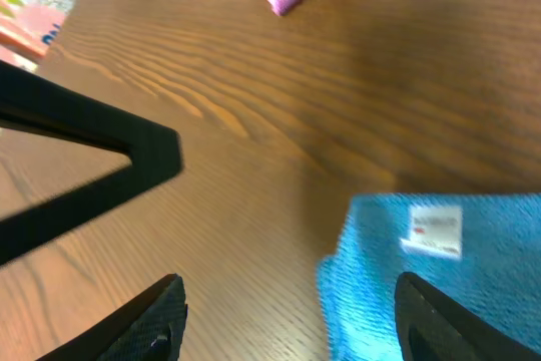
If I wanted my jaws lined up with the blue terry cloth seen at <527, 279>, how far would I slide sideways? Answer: right by 9.8 cm
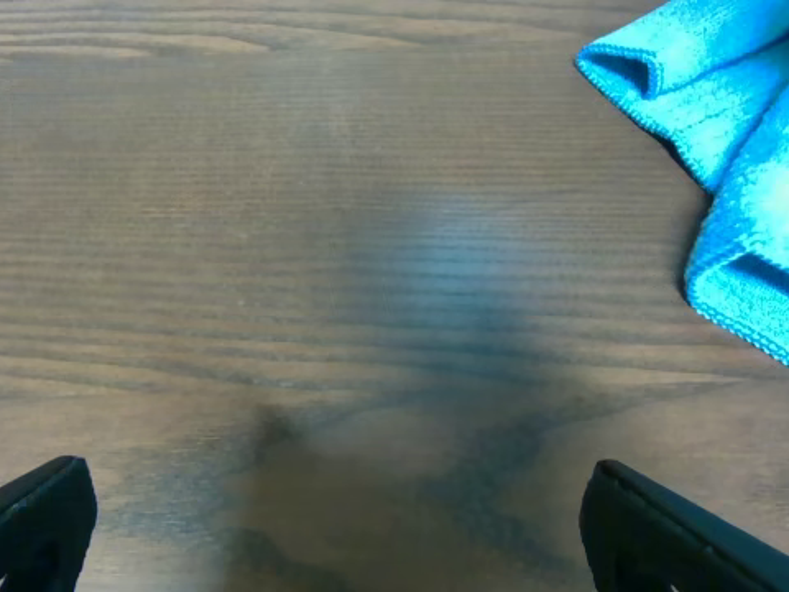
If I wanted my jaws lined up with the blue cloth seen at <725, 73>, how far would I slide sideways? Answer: right by 18.0 cm
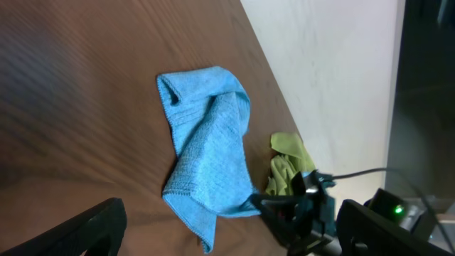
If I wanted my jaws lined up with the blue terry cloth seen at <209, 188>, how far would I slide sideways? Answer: left by 2.4 cm
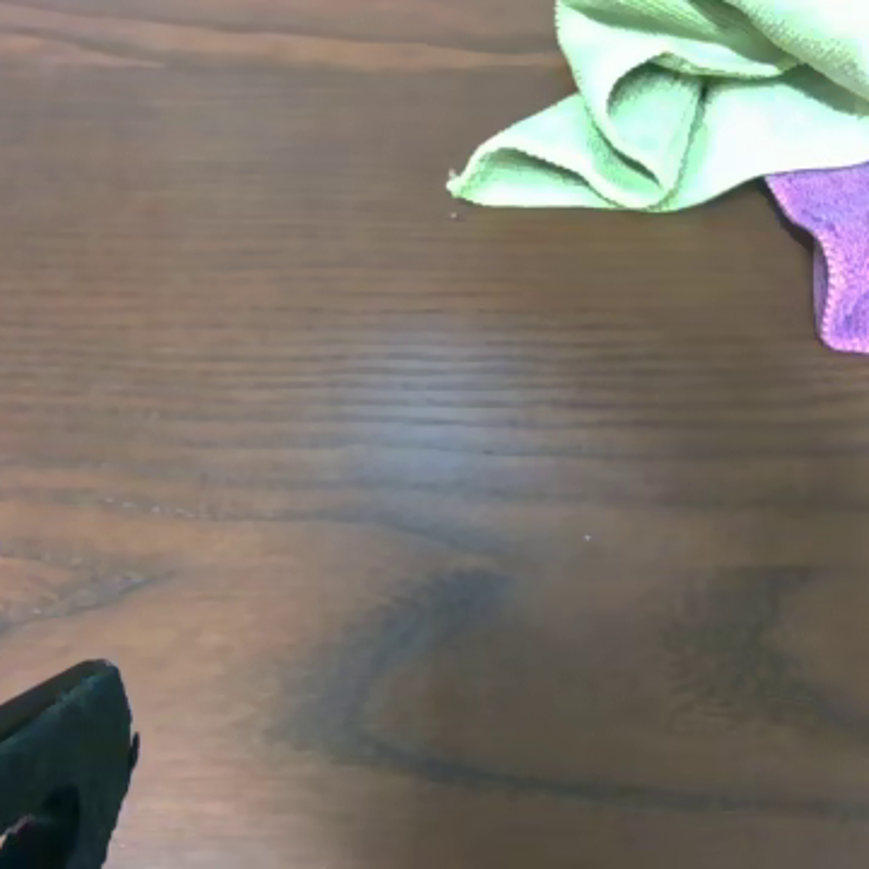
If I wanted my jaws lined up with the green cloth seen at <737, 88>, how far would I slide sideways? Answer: right by 7.5 cm
